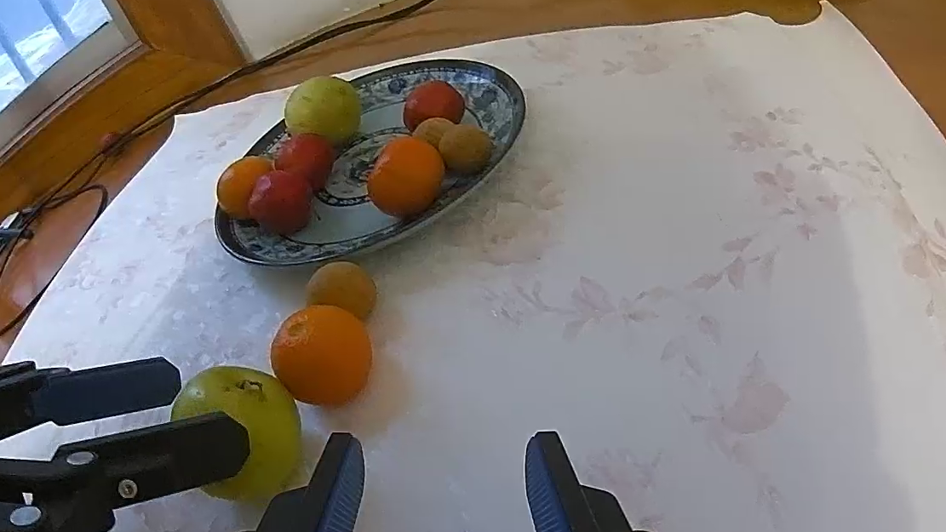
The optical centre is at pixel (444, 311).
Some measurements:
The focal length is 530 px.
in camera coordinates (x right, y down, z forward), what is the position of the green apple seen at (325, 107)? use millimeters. (-69, -114, 272)
